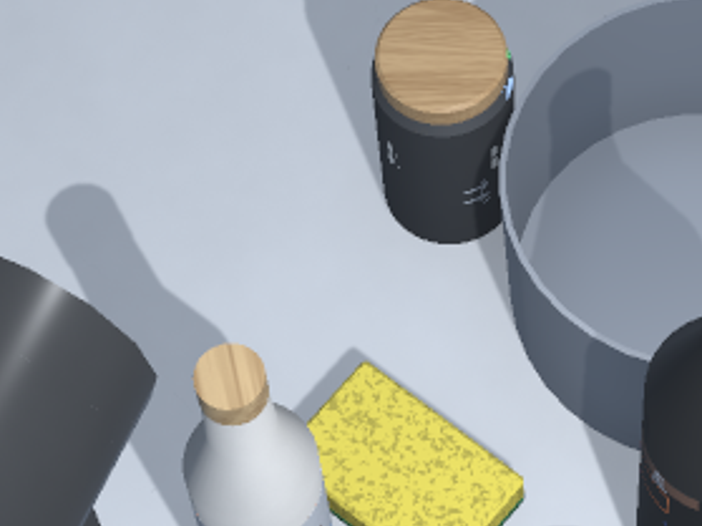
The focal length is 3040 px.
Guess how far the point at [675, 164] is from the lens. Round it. ~1.5 m
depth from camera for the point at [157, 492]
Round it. ~1.5 m
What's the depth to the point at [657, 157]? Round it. ~1.5 m
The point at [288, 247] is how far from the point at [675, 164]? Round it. ~0.2 m
